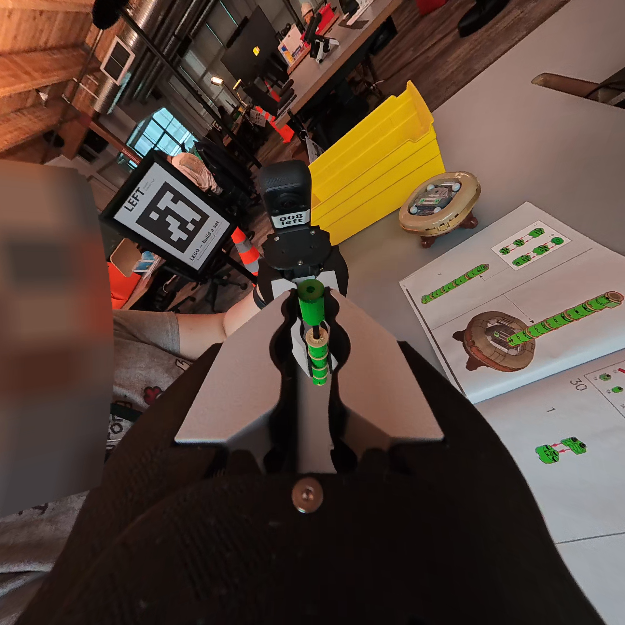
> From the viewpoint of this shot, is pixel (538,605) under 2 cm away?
no
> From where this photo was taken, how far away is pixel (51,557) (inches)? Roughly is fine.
10 in
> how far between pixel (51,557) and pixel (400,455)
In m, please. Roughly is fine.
0.38 m
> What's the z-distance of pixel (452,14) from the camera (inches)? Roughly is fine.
107 in
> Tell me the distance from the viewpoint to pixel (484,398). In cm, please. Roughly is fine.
24 cm
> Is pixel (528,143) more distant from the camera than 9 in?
yes
